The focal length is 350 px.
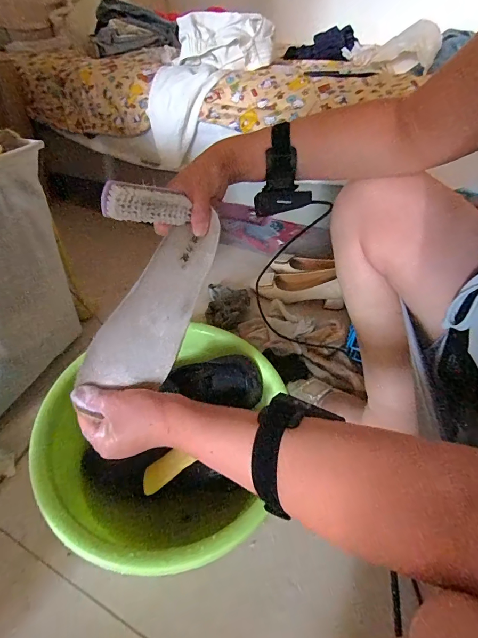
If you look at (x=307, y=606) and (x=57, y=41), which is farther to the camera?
(x=57, y=41)

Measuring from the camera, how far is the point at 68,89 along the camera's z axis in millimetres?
1020

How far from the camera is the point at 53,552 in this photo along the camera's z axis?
52.5 centimetres

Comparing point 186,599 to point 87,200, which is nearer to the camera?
point 186,599

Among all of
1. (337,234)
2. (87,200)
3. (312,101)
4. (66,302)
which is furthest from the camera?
(87,200)

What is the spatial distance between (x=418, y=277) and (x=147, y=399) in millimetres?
325

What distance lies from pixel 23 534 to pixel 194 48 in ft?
3.798

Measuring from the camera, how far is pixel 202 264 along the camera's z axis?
15.20 inches

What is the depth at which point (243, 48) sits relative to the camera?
874 millimetres

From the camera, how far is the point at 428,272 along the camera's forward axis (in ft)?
1.309

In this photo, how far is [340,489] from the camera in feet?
0.829

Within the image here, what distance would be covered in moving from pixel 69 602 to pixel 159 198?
53.0 centimetres

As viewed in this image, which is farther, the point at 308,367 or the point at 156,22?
the point at 156,22

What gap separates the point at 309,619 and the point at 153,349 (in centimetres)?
39.5

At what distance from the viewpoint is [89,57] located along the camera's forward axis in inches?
40.24

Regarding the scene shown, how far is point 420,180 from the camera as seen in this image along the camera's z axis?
1.300 feet

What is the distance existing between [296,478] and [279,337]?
1.731 ft

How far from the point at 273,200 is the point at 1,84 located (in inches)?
49.22

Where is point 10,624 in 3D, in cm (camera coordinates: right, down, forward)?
(-28.9, 37.4, 46.5)

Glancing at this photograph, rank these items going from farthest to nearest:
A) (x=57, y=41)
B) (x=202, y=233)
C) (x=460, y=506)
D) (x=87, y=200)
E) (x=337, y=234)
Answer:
(x=57, y=41), (x=87, y=200), (x=337, y=234), (x=202, y=233), (x=460, y=506)

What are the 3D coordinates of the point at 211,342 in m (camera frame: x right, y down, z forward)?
(-0.053, 0.035, 0.634)

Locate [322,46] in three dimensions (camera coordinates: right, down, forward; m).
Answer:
(0.285, -0.954, 1.119)

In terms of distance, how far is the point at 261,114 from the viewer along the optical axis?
801 millimetres
